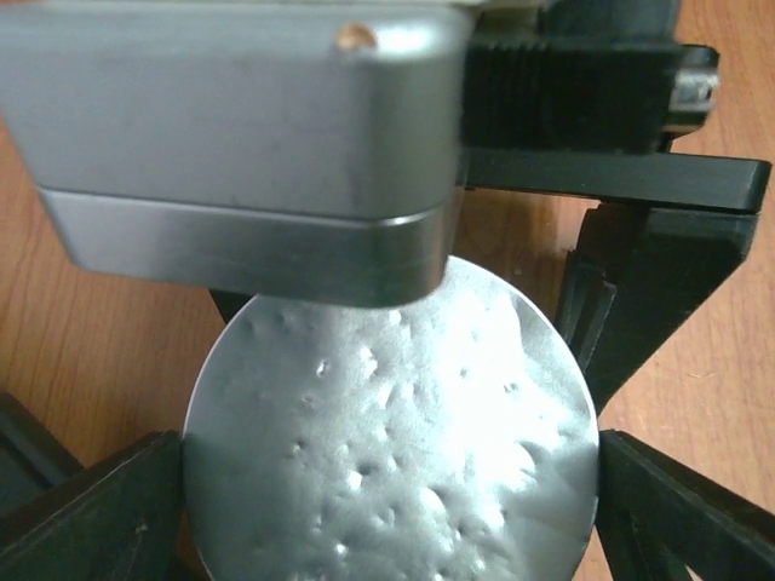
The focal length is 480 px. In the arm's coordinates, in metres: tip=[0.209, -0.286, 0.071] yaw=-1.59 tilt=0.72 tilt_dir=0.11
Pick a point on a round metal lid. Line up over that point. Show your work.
Round metal lid: at (413, 442)
Spot straight below the gripper: (386, 463)
Offset right in the image ≈ 0.006 m
Offset up in the image ≈ 0.004 m
Image right, in the arm's axes = (cos(yaw), sin(yaw)) = (cos(-1.59), sin(-1.59)) = (-0.019, -1.000)
Image up, in the arm's axes = (-sin(yaw), cos(yaw)) = (1.000, -0.019)
Move = offset right · image right + offset up · image up = 0.006 · (-0.019, -1.000) + 0.004 · (1.000, -0.019) = (0.004, -0.006) m
Goal = tip + move = (0.209, -0.286) + (0.004, -0.006) = (0.213, -0.292) m
Distance to move = √(0.004² + (-0.006)²) = 0.007 m
Already lined up (within 0.02 m)? 0.007 < 0.02, so yes
